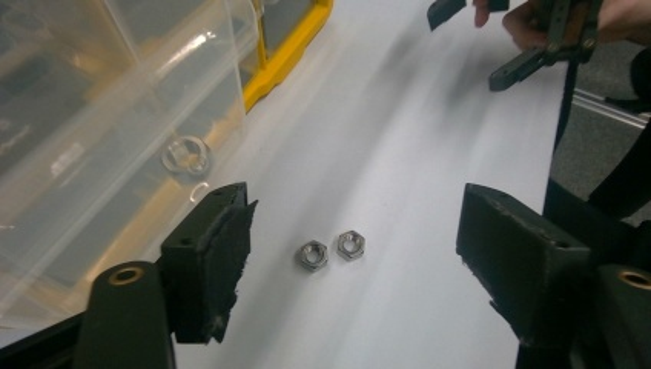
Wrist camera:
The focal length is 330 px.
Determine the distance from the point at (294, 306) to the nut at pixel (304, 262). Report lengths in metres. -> Approximately 0.033 metres
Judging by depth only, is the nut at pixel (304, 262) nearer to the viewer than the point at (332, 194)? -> Yes
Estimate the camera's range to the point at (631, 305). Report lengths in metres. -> Approximately 0.055 metres
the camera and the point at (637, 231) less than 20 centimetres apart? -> No
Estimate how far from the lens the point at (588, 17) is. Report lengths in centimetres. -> Approximately 24.6 centimetres
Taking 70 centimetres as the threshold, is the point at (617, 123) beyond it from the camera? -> Yes
